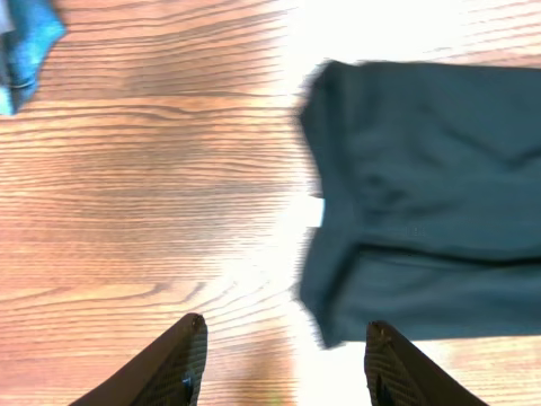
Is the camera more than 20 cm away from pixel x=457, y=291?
yes
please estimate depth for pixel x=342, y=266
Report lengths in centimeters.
Roughly 32.2 cm.
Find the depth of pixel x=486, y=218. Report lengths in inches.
Close to 11.6 in.
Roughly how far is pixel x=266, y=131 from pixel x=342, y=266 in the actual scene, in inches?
5.3 in or so.
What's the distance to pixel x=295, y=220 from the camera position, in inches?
Looks like 12.2 in.
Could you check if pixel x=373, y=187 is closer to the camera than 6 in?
no
